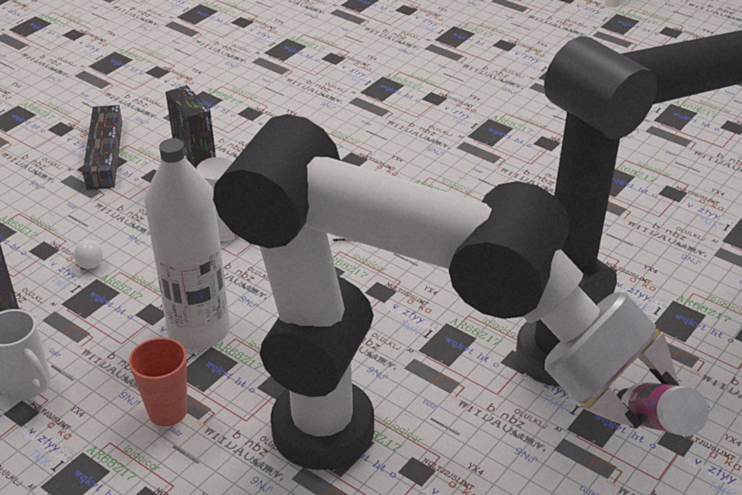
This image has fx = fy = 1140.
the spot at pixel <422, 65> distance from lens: 7.0 feet
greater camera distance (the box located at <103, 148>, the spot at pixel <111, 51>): the spot at pixel <111, 51>
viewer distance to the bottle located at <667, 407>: 3.7 feet
